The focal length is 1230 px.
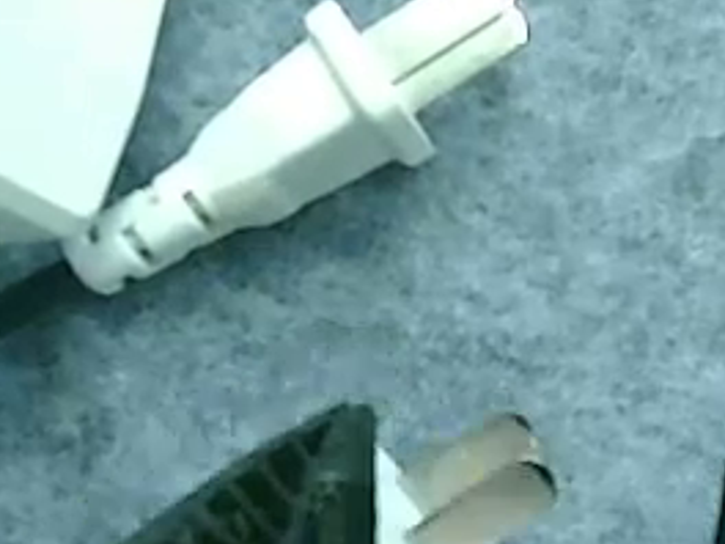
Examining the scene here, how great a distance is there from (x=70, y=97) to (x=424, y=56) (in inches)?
1.32

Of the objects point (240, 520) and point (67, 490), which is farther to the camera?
point (67, 490)

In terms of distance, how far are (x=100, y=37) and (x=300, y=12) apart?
2.7cm

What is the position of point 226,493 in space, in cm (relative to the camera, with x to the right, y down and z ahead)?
(-1.2, 1.9, 10.9)

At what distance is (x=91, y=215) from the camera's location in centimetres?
11.6

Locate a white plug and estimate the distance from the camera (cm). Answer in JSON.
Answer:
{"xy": [454, 520], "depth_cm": 12.3}

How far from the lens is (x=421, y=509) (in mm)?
126

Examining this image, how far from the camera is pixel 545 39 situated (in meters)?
0.138

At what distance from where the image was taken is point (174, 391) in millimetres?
137

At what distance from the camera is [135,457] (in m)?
0.137

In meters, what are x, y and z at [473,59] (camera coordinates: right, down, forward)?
(0.011, -0.022, 0.124)

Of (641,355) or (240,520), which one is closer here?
(240,520)

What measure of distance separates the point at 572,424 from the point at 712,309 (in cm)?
2.1

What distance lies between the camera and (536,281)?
0.452 ft

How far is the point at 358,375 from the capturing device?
0.451ft

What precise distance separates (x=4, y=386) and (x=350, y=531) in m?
0.046

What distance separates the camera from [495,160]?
13.8 cm
